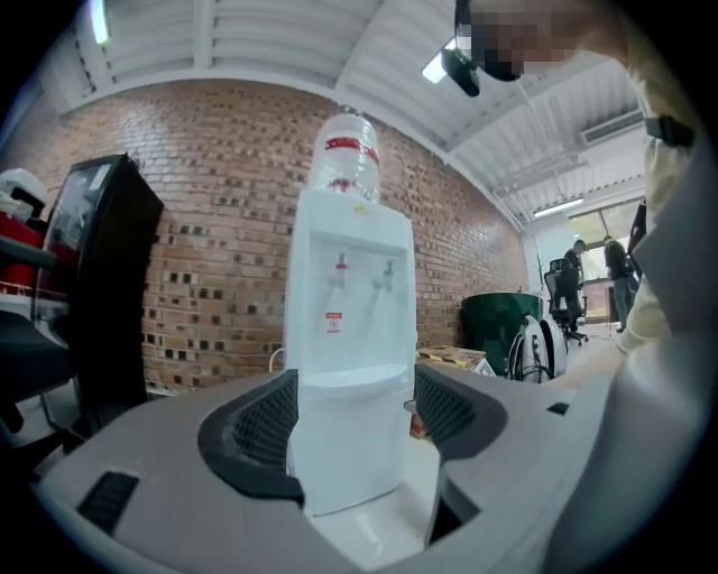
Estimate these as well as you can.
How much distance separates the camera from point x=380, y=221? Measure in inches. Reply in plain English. From the viewpoint of this photo, point x=380, y=221 is 15.2 in away.
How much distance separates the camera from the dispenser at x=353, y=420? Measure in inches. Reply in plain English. From the viewpoint of this photo, the dispenser at x=353, y=420 is 11.5 in away.
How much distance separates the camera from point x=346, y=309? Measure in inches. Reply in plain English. From the viewpoint of this photo, point x=346, y=309 is 14.1 in away.
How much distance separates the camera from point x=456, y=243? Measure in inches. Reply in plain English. From the viewpoint of this photo, point x=456, y=243 is 61.7 in away.
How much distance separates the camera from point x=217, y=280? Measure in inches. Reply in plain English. From the viewpoint of this photo, point x=217, y=280 is 26.1 in away.
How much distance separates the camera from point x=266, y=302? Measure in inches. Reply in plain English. From the viewpoint of this photo, point x=266, y=302 is 29.9 in away.
